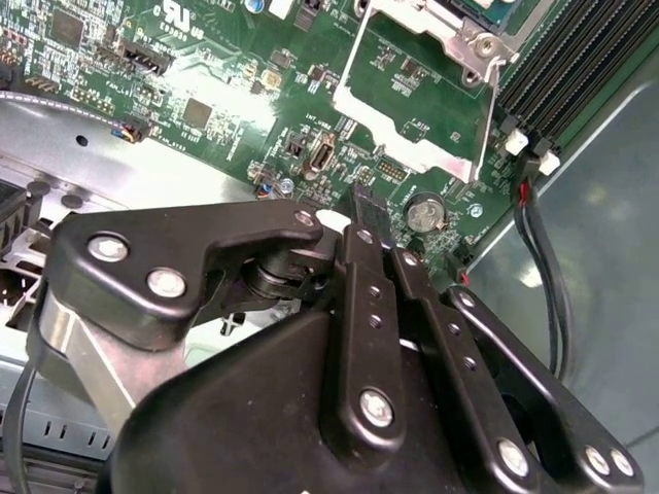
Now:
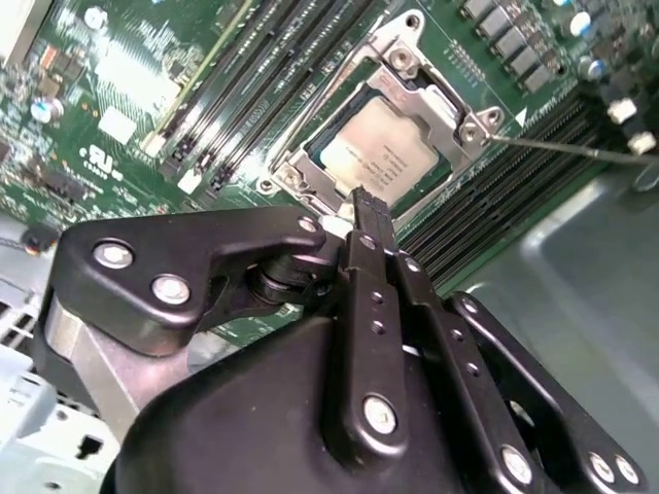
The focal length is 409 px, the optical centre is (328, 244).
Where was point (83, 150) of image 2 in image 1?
[157, 8]
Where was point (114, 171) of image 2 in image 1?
[193, 28]
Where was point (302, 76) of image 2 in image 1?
out of view
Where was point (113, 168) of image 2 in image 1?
[192, 24]
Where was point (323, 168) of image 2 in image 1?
out of view
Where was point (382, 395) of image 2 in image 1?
on the gripper
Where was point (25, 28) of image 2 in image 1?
out of view
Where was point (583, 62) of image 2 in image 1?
out of view
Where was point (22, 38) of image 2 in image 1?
out of view
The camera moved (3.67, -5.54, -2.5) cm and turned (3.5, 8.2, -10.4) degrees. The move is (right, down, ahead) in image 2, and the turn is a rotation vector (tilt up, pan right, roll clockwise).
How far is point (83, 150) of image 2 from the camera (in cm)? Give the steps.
Same point in image 1: (157, 8)
Lens distortion: small
With the camera's turn undone = (157, 8) rotated by (-3.5, -8.2, 10.4) degrees = (138, -6)
Disparity in y = -6 − 150 = -156 px
Pixels from centre = -6 − 244 = -250 px
Depth = (focal length × move down − pixels from centre × move ahead) / disparity = (409 × (-5.54) − (-250) × (-2.5)) / (-156) = (-2265.86 − 625) / (-156) = -2890.86 / (-156) = 18.5 cm
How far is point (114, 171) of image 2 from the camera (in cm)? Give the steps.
Same point in image 1: (193, 28)
Lens distortion: small
With the camera's turn undone = (193, 28) rotated by (-3.5, -8.2, 10.4) degrees = (171, 23)
Disparity in y = 23 − 171 = -148 px
Pixels from centre = 23 − 244 = -221 px
Depth = (focal length × move down − pixels from centre × move ahead) / disparity = (409 × (-5.54) − (-221) × (-2.5)) / (-148) = (-2265.86 − 552.5) / (-148) = -2818.36 / (-148) = 19.0 cm
